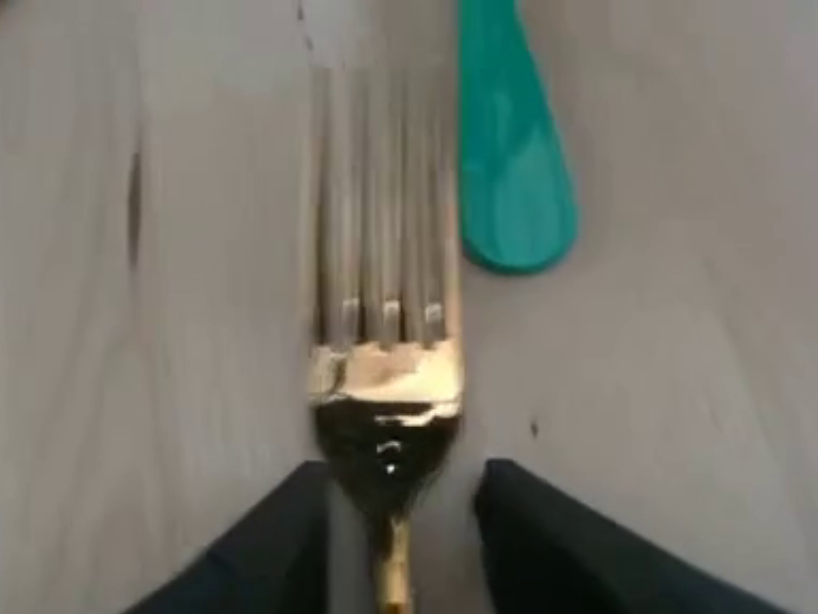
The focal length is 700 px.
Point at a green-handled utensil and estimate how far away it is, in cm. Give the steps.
Pixel: (520, 216)
Endpoints: (460, 136), (556, 135)
Apparent size = sqrt((556 - 460)^2 + (136 - 135)^2) = 96 px
True size ≈ 1.4 cm
Depth = focal length * true size / apparent size = 700 * 1.4 / 96 = 10.2 cm
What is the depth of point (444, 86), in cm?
10.8
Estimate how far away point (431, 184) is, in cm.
10.3
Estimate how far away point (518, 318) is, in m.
0.097
